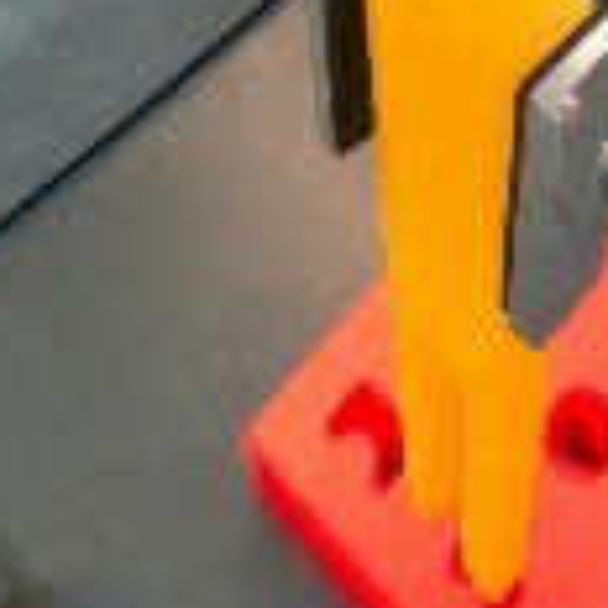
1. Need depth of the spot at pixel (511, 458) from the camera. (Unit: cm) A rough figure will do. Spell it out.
Eighteen centimetres
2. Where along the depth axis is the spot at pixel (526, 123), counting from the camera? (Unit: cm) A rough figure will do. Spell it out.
Eleven centimetres
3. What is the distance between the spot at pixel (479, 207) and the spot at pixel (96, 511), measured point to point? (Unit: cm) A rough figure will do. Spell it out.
Thirty-six centimetres
